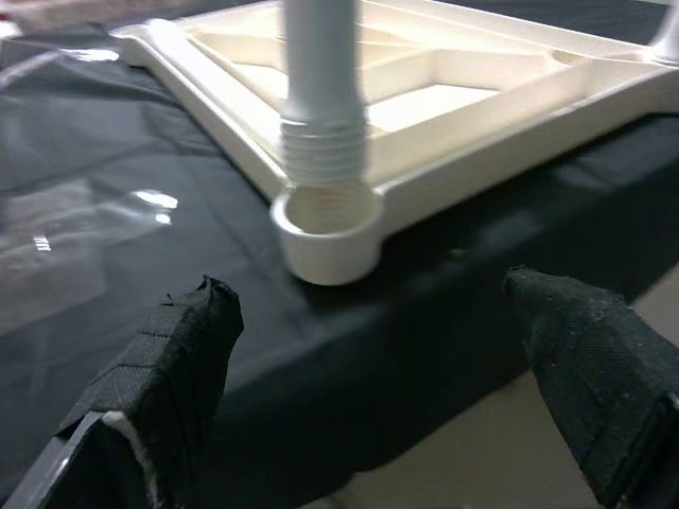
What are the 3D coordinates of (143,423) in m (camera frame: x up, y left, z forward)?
(-0.024, 0.029, 0.062)

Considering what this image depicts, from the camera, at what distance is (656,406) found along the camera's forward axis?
6.1cm

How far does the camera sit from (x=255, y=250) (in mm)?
238

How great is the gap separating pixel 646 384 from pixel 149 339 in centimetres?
7.8

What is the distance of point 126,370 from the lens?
0.066 metres

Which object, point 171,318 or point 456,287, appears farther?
point 456,287

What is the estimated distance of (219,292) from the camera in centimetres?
9.3

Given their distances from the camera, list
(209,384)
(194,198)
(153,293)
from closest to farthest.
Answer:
1. (209,384)
2. (153,293)
3. (194,198)

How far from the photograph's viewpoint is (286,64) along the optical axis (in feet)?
0.577

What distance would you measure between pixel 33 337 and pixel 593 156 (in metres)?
0.336

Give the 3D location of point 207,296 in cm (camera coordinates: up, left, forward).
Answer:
(-0.9, 2.8, 8.9)

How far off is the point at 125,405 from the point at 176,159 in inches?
10.88

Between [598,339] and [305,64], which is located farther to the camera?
[305,64]

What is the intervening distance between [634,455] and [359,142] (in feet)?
0.510

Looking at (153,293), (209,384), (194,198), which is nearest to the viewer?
(209,384)

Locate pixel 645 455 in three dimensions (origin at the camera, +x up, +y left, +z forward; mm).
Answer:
(-29, -44, 62)

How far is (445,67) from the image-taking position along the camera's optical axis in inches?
13.73

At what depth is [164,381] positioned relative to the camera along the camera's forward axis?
0.067 meters

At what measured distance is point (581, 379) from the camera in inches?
2.98

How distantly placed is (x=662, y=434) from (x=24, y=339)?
24.4 cm

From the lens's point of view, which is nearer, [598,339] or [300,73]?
[598,339]

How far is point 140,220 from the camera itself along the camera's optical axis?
25.9 centimetres
